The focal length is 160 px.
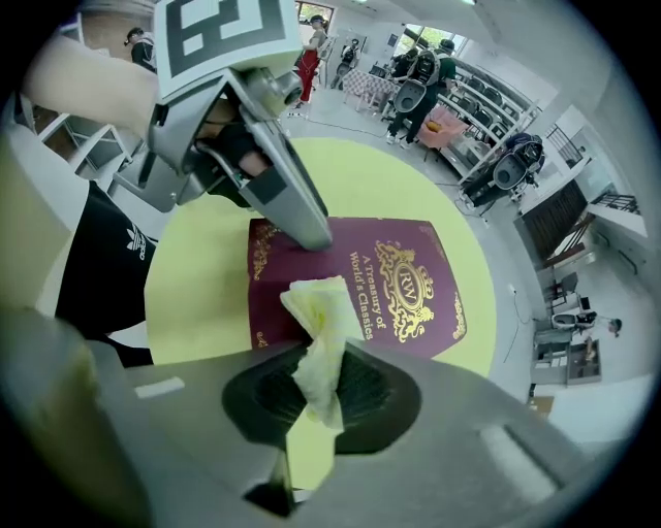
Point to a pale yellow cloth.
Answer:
[318,331]

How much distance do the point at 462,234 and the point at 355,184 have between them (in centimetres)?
25.2

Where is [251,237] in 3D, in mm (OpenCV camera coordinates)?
(-65, -19, 125)

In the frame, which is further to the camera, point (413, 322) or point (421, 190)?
point (421, 190)

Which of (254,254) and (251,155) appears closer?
(251,155)

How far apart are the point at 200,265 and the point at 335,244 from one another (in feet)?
0.471

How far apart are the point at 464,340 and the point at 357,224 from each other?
0.767ft

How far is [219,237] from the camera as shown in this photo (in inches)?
6.14

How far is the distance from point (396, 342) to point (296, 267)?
0.350 ft

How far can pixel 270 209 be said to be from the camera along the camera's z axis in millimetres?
88

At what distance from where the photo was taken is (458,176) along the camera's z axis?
6.742 feet

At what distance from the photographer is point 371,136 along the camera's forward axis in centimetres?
185.3

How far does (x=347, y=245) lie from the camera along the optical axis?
14.3 cm

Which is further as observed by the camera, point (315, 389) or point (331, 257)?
point (331, 257)

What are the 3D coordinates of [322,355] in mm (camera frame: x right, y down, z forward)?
(-3, 53, 79)

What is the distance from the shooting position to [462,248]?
25.1cm

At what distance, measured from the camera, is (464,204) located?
5.727 feet

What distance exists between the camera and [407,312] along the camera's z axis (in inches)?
5.16
